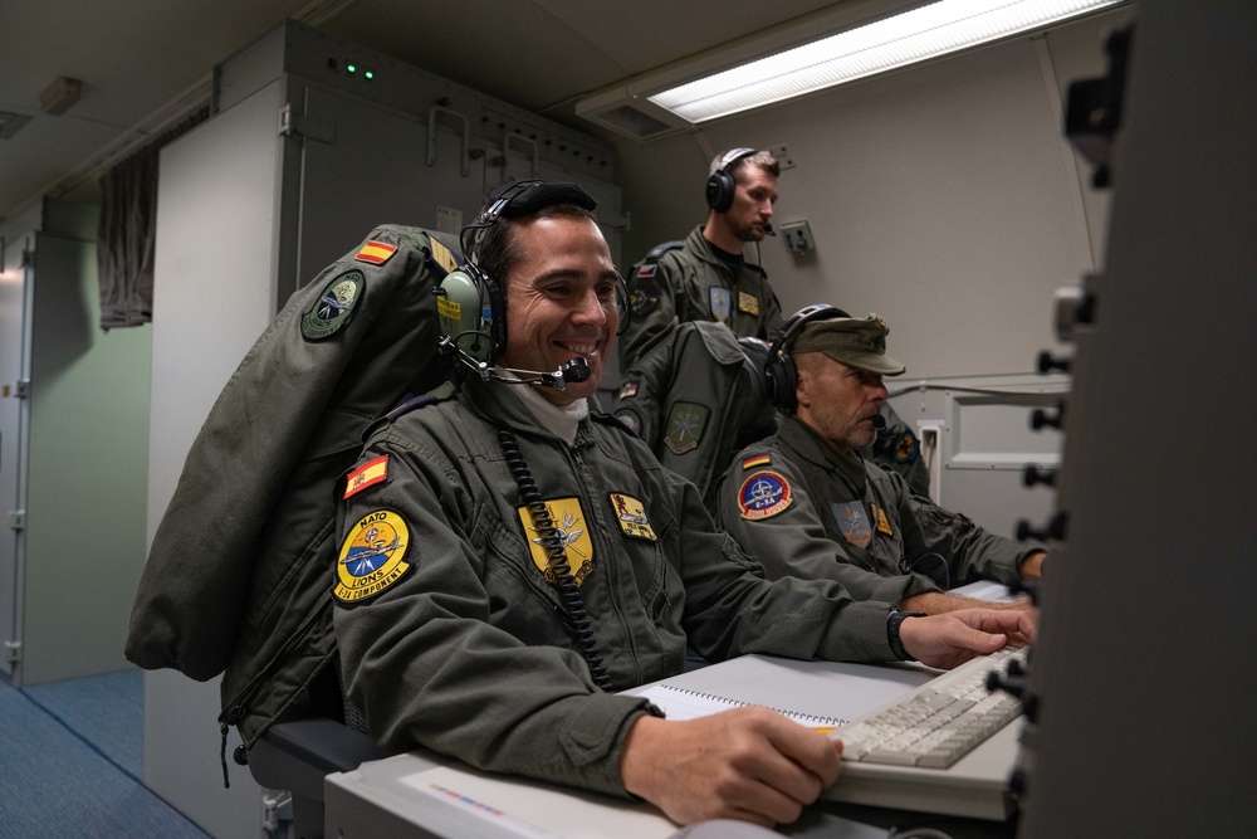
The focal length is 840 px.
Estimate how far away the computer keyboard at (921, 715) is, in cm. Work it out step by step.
Edges: (843, 756), (1024, 660)
True span ~ 20.3 cm
Span in pixels = sqrt((1024 - 843)**2 + (756 - 660)**2) = 205 px
Depth = focal length * true span / span in pixels = 840 * 20.3 / 205 = 83.2 cm
